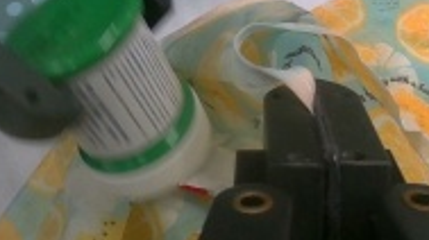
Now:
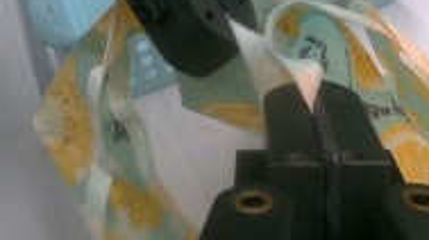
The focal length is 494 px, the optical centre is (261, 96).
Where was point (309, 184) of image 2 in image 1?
on the gripper
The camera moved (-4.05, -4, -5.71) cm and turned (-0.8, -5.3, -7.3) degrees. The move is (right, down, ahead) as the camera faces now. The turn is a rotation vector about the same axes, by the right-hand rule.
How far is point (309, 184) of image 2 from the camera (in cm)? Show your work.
In image 1: it moves with the camera, so can't triangulate
Depth by eye ≈ 8.1 cm
